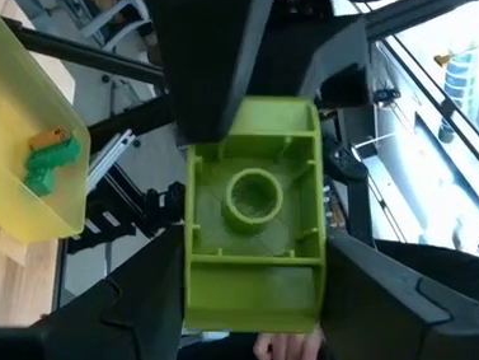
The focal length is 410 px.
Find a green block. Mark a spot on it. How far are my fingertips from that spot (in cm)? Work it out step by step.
Where the fingertips would meet: at (252, 246), depth ≈ 11.0 cm
Green block: at (61, 153), depth ≈ 51.5 cm
Forward = object depth - fingertip depth = 51.5 - 11.0 = 40.5 cm
Right of the fingertips ≈ -20.2 cm
Down from the fingertips ≈ -4.6 cm
Distance = √(forward² + right² + down²) = √(40.5² + (-20.2)² + (-4.6)²) = 45.5 cm
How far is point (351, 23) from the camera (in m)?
0.148
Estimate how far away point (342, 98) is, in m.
0.205
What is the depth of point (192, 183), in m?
0.099
